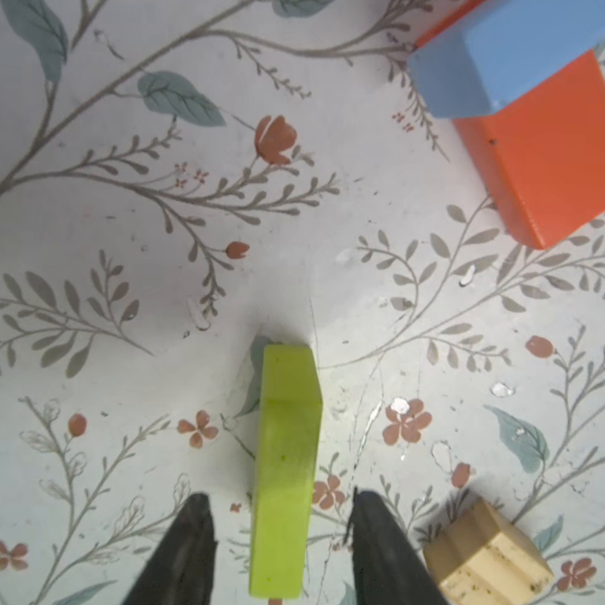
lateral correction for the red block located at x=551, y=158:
right
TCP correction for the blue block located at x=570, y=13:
48 millimetres to the right, 93 millimetres up
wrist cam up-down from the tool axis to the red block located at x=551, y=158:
65 millimetres up
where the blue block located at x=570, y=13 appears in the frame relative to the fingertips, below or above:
above
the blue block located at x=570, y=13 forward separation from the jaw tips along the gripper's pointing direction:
20 millimetres
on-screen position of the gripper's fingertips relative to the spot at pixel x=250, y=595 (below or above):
above
